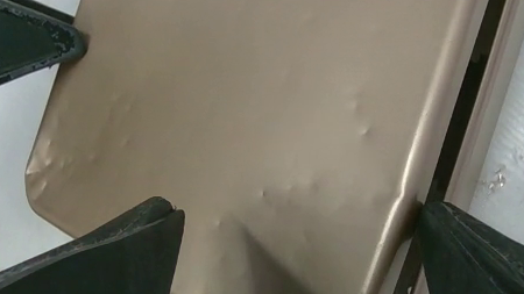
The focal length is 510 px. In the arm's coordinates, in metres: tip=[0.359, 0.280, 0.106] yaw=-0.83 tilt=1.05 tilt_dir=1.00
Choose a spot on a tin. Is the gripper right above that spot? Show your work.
Tin: pixel (507, 44)
Spot straight below the gripper: (301, 211)
Error right in the picture ≈ 0.058 m
Error up in the picture ≈ 0.056 m
Picture right, in the arm's axes = (cos(yaw), sin(yaw)) = (cos(-0.83), sin(-0.83)) = (0.675, -0.738)
Picture up, in the arm's axes = (-sin(yaw), cos(yaw)) = (0.738, 0.675)
Move = error right × picture right + error up × picture up = 0.058 × (0.675, -0.738) + 0.056 × (0.738, 0.675) = (0.080, -0.005) m
Goal = tip + move = (0.359, 0.280) + (0.080, -0.005) = (0.439, 0.275) m
Distance to move = √(0.080² + (-0.005)²) = 0.080 m
Lined up (within 0.02 m)? 0.080 ≥ 0.02, so no
